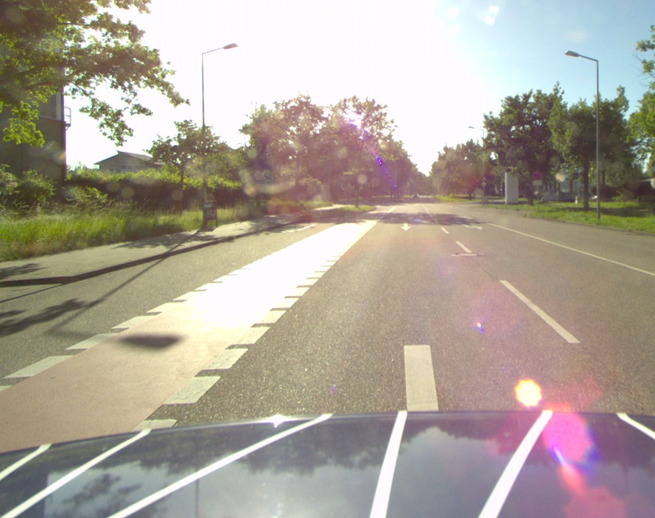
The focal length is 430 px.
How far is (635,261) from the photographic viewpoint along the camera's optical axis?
932 cm

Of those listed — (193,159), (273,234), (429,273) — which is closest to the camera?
(429,273)

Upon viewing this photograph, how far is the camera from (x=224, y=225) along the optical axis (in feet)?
76.9

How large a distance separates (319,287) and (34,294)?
5.35 m

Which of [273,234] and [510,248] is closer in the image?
[510,248]

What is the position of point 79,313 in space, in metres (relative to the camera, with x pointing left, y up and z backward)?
(3.70, -0.77, -7.61)

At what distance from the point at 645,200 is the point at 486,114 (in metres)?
15.7

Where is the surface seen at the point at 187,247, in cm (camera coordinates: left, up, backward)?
(425, 43, -1464)

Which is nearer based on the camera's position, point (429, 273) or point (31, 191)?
point (429, 273)

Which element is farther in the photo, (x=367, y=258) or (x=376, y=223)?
(x=376, y=223)

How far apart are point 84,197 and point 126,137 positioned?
8508 millimetres

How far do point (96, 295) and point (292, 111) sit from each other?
38.0 m

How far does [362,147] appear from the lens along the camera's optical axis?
37.2m

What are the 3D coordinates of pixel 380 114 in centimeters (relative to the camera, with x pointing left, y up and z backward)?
(-499, 1315, -3767)

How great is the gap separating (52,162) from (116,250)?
1652cm

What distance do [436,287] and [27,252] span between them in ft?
35.6

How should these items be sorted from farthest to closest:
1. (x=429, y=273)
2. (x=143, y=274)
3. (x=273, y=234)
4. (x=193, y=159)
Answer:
(x=193, y=159) → (x=273, y=234) → (x=143, y=274) → (x=429, y=273)

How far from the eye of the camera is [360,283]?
26.9 feet

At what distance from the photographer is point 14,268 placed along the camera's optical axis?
1177 centimetres

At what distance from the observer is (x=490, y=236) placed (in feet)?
50.4

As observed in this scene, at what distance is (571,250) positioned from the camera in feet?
37.5

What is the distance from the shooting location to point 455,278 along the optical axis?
811cm

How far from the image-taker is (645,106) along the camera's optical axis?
13.3 meters
